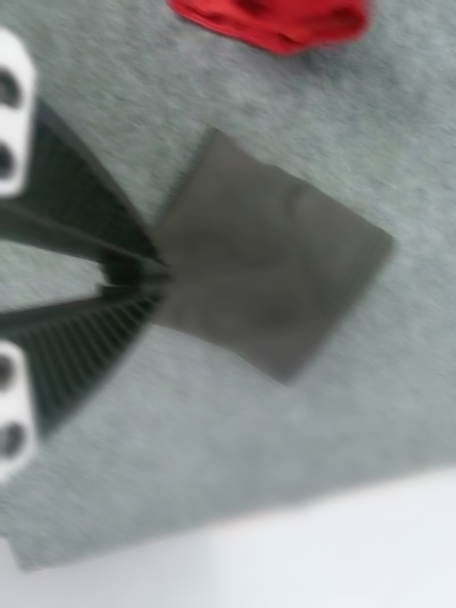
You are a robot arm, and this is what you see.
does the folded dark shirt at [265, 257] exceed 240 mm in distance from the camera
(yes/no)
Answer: Yes
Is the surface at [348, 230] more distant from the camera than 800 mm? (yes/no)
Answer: No
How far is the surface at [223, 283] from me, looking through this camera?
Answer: Roughly 333 mm.
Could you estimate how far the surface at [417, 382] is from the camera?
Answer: Around 426 mm.
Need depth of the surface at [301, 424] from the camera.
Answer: Close to 423 mm.
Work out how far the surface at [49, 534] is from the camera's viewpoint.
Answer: That's 424 mm.
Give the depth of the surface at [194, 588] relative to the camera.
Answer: Looks like 395 mm.
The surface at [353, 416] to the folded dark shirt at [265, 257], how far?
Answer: Close to 201 mm.
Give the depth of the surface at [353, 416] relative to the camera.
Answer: 430 mm, roughly.
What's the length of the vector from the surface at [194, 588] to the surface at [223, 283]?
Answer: Around 284 mm, point to point.
